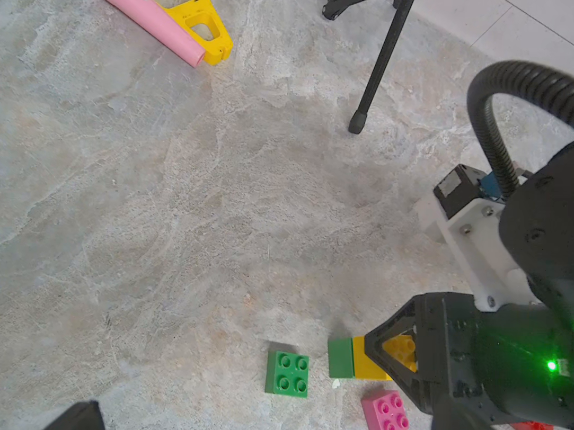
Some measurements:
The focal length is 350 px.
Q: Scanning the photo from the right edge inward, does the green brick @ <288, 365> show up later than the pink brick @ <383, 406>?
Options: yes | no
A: yes
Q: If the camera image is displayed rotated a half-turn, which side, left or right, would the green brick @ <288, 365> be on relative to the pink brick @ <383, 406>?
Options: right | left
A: right
